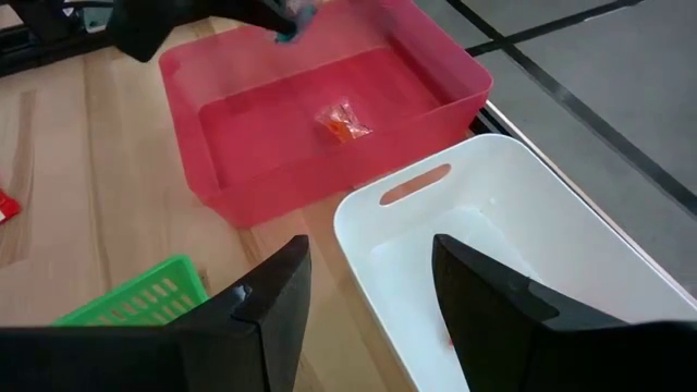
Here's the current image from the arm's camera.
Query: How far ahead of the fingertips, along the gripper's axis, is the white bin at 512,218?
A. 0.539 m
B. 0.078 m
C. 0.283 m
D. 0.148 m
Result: D.
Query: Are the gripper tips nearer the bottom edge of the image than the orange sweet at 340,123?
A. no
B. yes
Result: B.
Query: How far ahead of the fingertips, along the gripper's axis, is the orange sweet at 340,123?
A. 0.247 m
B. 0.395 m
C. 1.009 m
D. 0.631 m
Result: A.
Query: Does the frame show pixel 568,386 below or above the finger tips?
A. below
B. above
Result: A.
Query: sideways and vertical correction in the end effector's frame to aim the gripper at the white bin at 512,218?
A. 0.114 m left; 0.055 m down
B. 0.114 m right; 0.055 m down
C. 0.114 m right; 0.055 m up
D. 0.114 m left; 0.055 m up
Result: B.
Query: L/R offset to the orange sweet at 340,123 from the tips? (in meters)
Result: 0.017 m left.
